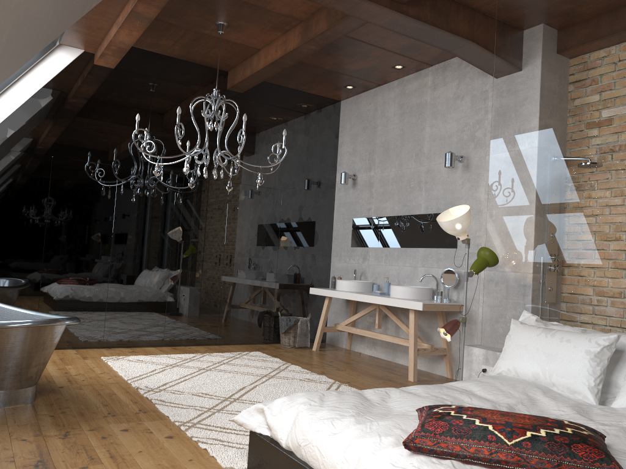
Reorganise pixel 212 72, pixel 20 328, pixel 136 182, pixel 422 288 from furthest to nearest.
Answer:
pixel 212 72 > pixel 136 182 > pixel 422 288 > pixel 20 328

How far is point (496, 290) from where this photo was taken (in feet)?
14.2

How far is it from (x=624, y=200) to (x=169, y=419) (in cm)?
328

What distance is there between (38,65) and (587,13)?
5.05 metres

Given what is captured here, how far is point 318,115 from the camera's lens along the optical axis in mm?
7392

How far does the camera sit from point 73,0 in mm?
3401

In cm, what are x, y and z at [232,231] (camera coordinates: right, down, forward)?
(-99, -3, 669)

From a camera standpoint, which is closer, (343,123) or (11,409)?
(11,409)

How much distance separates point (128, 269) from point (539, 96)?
14.7 ft

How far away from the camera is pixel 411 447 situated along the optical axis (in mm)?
1959

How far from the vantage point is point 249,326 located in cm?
680

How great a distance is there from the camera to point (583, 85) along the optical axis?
384cm

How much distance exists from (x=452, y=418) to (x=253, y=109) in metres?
5.51

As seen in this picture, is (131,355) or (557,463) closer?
(557,463)

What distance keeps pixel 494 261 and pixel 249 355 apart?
300cm

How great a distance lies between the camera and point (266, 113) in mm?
6971

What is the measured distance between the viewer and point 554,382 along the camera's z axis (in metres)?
3.14

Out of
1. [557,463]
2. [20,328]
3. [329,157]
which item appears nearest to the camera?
[557,463]

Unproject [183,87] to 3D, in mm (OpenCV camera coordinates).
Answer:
(-1524, -1733, 6389)

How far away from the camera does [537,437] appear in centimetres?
189

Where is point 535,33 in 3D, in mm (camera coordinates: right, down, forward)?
(1731, -1565, 4213)

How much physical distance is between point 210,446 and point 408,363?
344 centimetres
